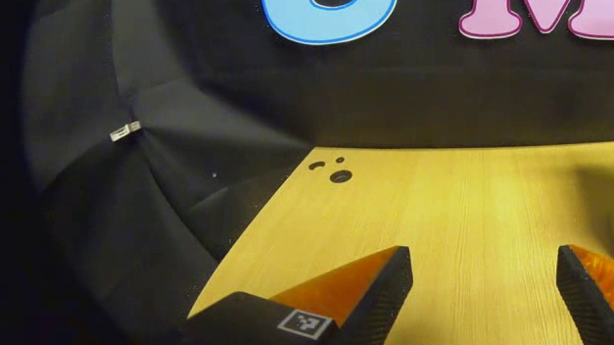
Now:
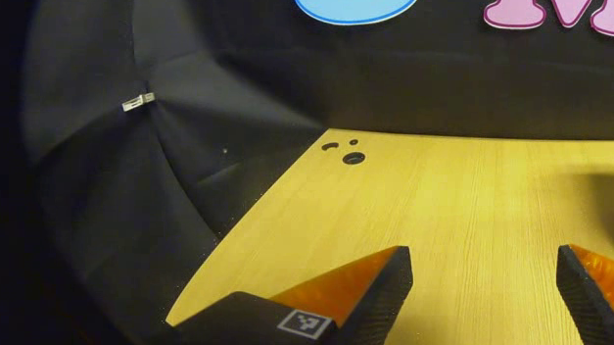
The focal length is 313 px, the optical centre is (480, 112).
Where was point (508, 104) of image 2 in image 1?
[491, 112]
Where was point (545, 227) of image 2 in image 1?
[538, 231]
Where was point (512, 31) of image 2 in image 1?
[489, 41]
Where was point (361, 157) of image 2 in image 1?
[348, 174]
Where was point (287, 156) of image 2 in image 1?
[275, 177]
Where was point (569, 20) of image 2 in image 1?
[546, 25]
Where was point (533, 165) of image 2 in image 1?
[520, 171]
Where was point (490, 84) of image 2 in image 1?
[471, 94]
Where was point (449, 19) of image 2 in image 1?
[425, 32]
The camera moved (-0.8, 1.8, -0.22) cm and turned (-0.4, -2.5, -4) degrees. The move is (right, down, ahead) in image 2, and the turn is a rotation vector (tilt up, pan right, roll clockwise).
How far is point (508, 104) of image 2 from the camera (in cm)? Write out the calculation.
Match in image 1: (491, 112)
Lens distortion: small
With the camera's turn undone = (491, 112) rotated by (0.4, 2.5, 4) degrees = (505, 111)
Parallax in y = 111 − 104 = 7 px, too small to triangulate
Depth ≈ 66.7 cm
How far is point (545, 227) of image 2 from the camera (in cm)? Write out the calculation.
Match in image 1: (538, 231)
Lens distortion: too large to triangulate
Depth ≈ 47.9 cm
